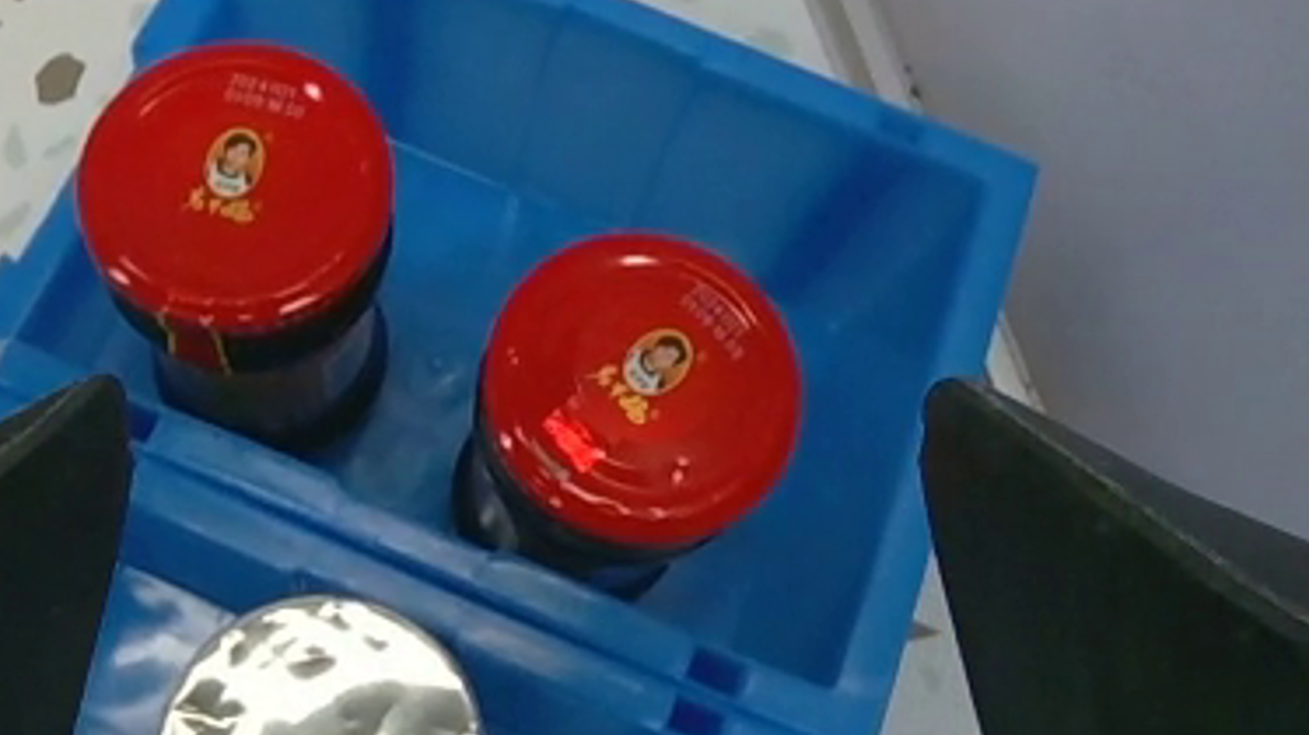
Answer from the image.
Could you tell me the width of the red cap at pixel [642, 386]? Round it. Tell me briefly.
6 cm wide.
